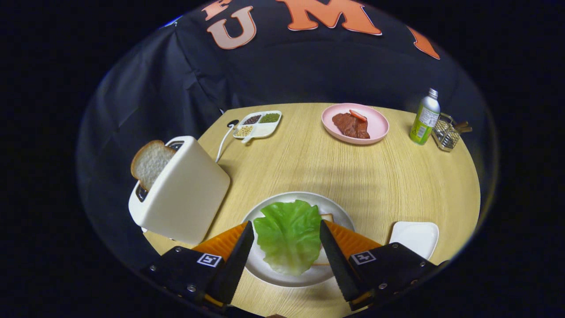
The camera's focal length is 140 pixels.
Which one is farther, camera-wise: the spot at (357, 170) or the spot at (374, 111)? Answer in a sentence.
From the camera's viewpoint, the farther of the spot at (357, 170) and the spot at (374, 111) is the spot at (374, 111).
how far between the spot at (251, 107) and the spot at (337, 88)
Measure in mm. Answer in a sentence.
distance from the spot at (251, 107) to the spot at (337, 88) is roughly 431 millimeters
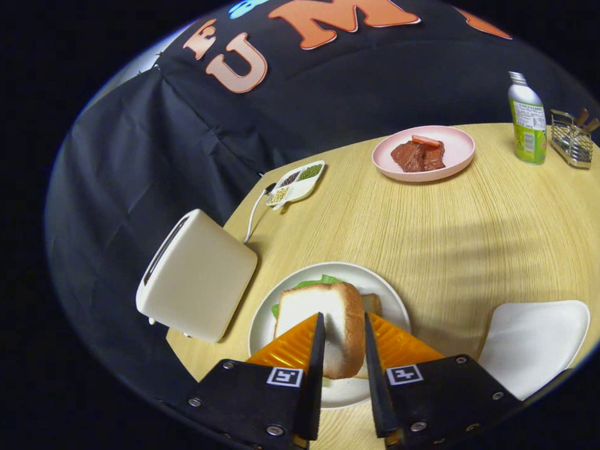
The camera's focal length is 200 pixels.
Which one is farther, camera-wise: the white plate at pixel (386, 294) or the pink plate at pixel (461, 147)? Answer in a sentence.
From the camera's viewpoint, the farther of the white plate at pixel (386, 294) and the pink plate at pixel (461, 147) is the pink plate.
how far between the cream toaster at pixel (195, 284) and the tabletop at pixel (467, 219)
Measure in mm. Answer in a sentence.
distance from the cream toaster at pixel (195, 284) to the tabletop at pixel (467, 219) is roughly 401 millimeters
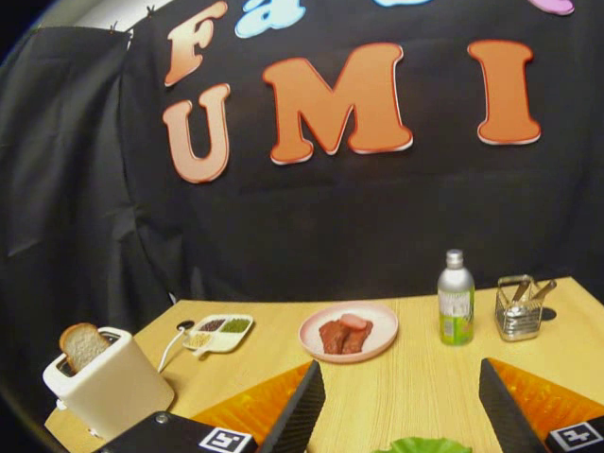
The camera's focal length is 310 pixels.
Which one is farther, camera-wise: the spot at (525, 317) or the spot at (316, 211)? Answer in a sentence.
From the camera's viewpoint, the farther of the spot at (525, 317) and the spot at (316, 211) is the spot at (316, 211).
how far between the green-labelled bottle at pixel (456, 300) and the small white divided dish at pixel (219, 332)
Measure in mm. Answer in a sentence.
distance from the green-labelled bottle at pixel (456, 300) to the small white divided dish at pixel (219, 332) is roughly 534 millimeters
